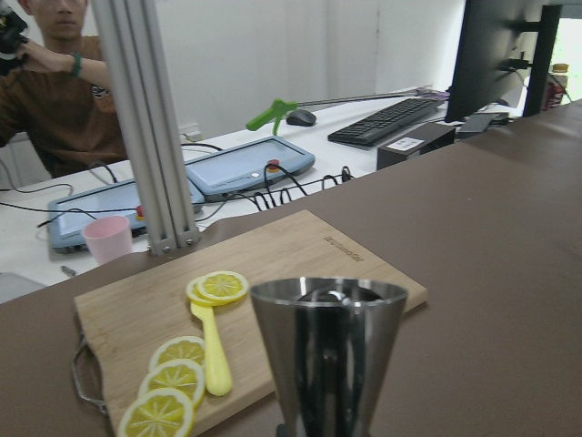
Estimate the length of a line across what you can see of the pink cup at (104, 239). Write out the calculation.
Real span ~ 7.1 cm
Edges: (88, 246), (129, 229)
Apparent span = sqrt((129 - 88)**2 + (246 - 229)**2) = 44 px
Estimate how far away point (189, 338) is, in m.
0.419
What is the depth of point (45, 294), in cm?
52.9
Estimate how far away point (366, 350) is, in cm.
11.2
